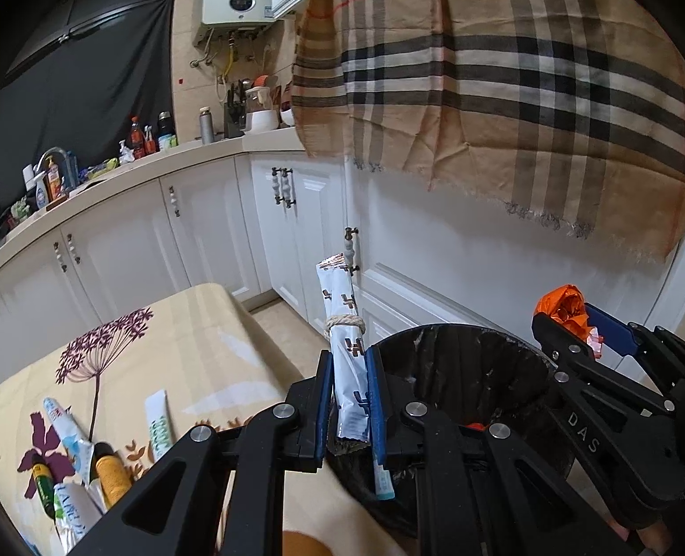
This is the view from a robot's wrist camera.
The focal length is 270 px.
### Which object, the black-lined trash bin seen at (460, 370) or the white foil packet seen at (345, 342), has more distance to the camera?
black-lined trash bin

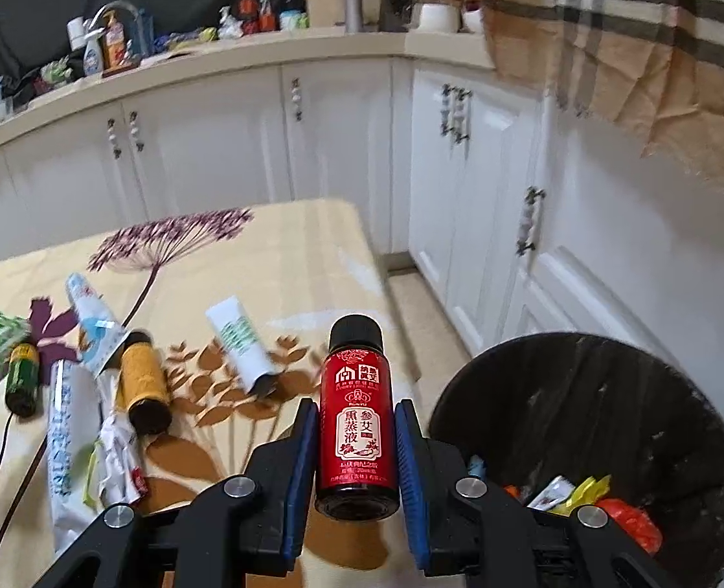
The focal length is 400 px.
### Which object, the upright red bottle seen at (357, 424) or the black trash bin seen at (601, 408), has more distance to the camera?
black trash bin

